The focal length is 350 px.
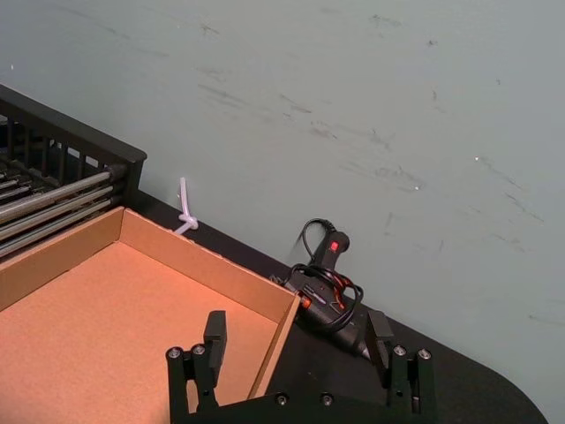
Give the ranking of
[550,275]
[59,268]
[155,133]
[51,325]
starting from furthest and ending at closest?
[155,133], [550,275], [59,268], [51,325]

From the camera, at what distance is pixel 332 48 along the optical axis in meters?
0.341

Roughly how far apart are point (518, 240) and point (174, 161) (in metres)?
0.399

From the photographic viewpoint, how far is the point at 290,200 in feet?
1.344

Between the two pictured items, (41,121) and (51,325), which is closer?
(51,325)

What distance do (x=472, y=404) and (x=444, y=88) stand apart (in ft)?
1.004

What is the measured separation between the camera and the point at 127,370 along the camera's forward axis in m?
0.246

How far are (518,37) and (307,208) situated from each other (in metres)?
0.251

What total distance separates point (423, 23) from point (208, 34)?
8.56 inches

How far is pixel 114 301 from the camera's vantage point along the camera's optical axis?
293mm

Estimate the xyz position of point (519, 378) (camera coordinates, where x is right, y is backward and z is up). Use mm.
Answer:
(272, -398, -187)

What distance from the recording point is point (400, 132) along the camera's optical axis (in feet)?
1.142

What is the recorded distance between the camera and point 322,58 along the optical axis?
34.7cm

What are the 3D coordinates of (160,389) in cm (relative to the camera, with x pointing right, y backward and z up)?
(-8.7, -24.2, -12.2)

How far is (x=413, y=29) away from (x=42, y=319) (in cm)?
39.2

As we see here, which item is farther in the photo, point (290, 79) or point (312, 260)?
point (312, 260)

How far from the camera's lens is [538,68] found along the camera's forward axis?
0.975ft

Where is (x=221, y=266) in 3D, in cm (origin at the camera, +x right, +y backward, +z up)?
(-6.1, -33.5, -4.7)

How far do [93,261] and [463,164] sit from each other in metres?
0.368

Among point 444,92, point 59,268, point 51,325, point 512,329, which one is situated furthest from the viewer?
point 512,329

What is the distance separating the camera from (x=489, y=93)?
314 millimetres

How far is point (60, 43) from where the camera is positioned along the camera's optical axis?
0.434m

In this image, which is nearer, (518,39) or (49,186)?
(518,39)
